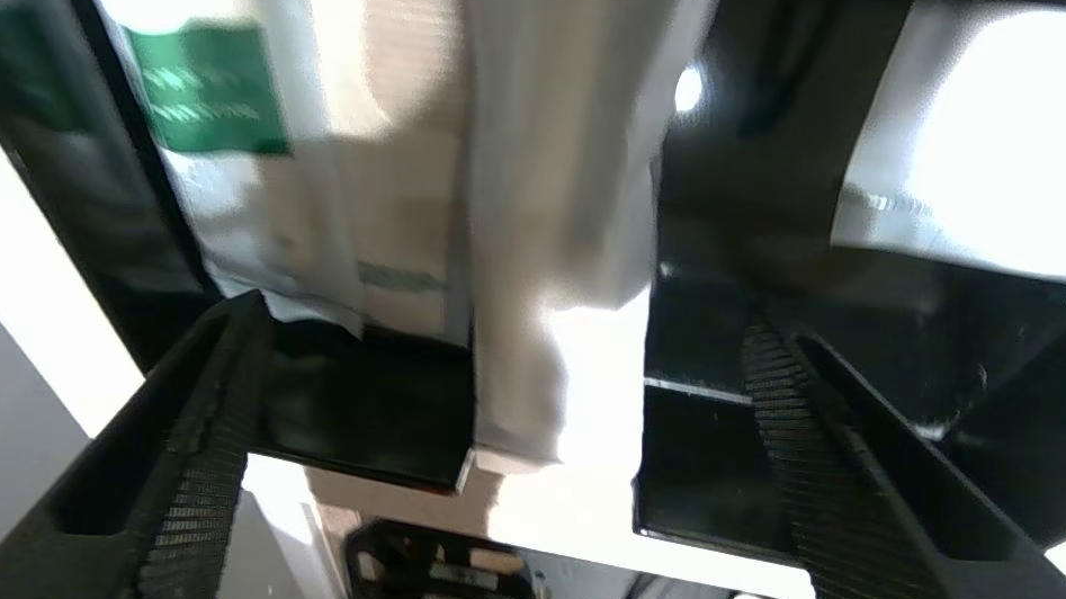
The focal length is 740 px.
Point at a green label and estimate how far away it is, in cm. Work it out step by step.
Position in the image: (205, 89)
Edges: (145, 97), (273, 83)
Size in the image = sqrt((273 - 145)^2 + (97 - 83)^2) = 129 px
True size ≈ 2.5 cm
Distance = focal length * true size / size in the image = 740 * 2.5 / 129 = 14.3 cm
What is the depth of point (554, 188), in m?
0.130
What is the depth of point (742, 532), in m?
0.176
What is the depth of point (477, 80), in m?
0.126
